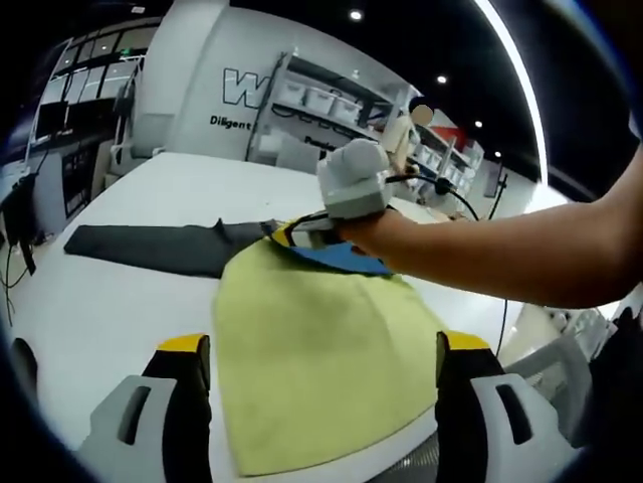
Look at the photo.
[request] Please tell me the depth of the spot at (x=275, y=74) as seen from the camera. Tell me briefly.
[reply] It's 189.2 centimeters away.
[request] What's the distance between the spot at (x=216, y=348) and the spot at (x=310, y=149)? Tell me briefly.
[reply] ~206.6 centimeters
[request] Between the spot at (x=314, y=425) and the spot at (x=428, y=158), what's closest to the camera? Tell me briefly.
[reply] Should be the spot at (x=314, y=425).
[request] How far into the scene is the spot at (x=292, y=232), counting from the camera? Tell me briefly.
[reply] 26.6 centimeters.
[request] I want the one farther from the camera, the spot at (x=216, y=348) or the spot at (x=310, y=149). Tell me briefly.
[reply] The spot at (x=310, y=149) is the farther one.
[request] distance camera the spot at (x=180, y=193)
Tell me briefly.
[reply] Maybe 44.0 centimeters.
[request] How far do you reckon the spot at (x=314, y=425) is from the spot at (x=292, y=232)? Tell me briefly.
[reply] 21.8 centimeters
